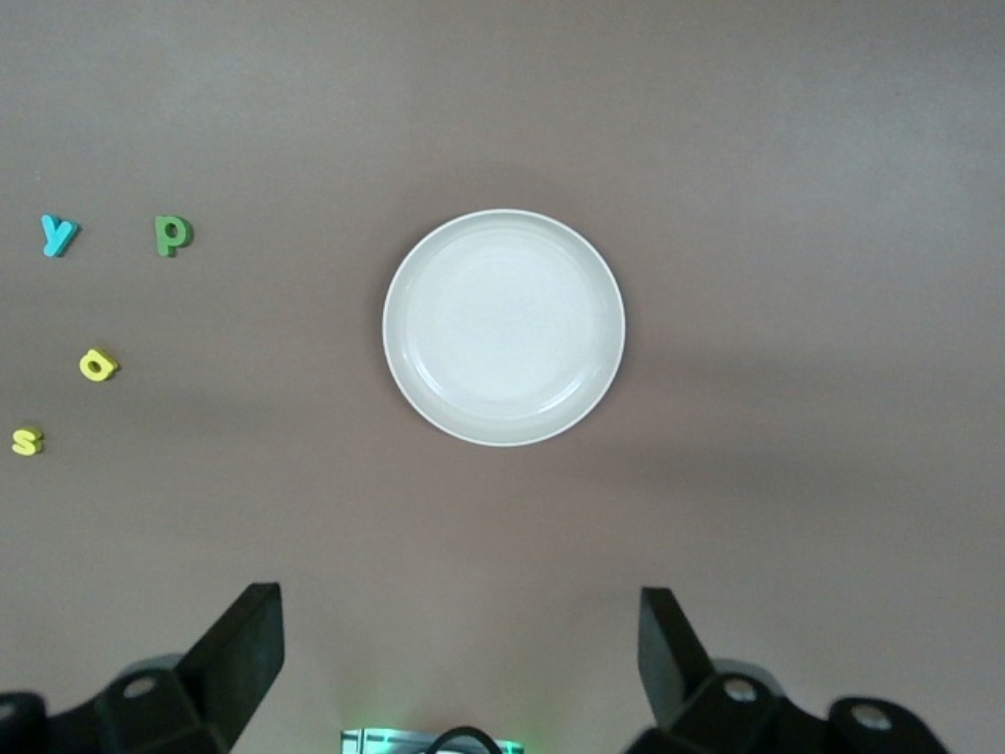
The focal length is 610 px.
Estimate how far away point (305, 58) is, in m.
0.460
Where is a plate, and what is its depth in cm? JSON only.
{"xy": [504, 310], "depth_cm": 51.3}
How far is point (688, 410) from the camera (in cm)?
54.4
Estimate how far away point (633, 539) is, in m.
0.581
